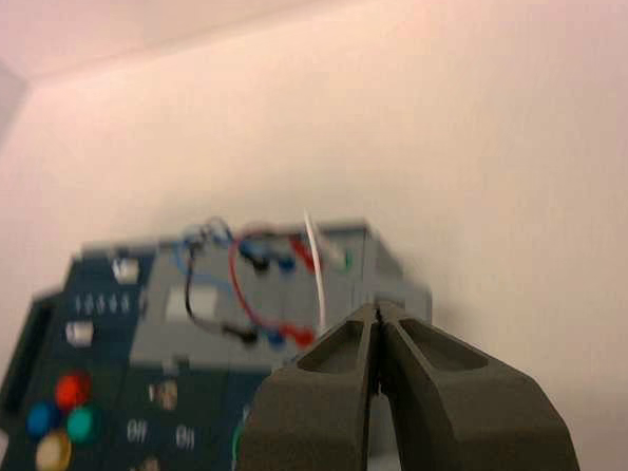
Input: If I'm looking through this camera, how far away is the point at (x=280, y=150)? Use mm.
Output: 519 millimetres
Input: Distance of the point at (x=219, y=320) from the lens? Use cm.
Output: 35.4 centimetres
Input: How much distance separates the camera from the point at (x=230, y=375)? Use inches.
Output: 13.0 inches
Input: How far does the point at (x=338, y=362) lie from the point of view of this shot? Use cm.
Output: 9.2 centimetres
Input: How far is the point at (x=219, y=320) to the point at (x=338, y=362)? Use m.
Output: 0.277 metres
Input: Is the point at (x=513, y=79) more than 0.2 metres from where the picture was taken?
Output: yes
